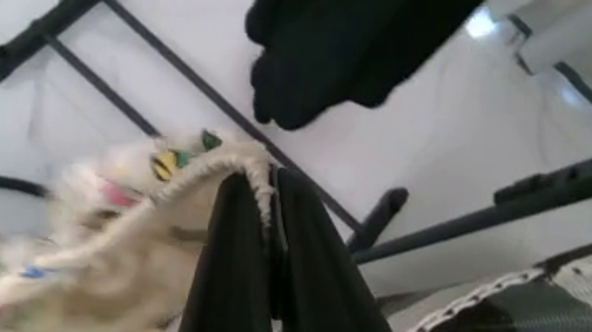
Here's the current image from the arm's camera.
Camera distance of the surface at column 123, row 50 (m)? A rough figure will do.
Maybe 1.03 m.
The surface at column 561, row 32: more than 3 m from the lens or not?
No.
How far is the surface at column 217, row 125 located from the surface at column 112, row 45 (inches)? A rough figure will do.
Somewhere around 10 in.
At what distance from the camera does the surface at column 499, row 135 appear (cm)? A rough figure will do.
The surface at column 499, row 135 sits about 130 cm away.
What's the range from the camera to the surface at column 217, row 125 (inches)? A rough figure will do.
Looks like 42 in.
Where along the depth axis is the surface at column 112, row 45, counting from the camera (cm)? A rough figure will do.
The surface at column 112, row 45 sits about 102 cm away.
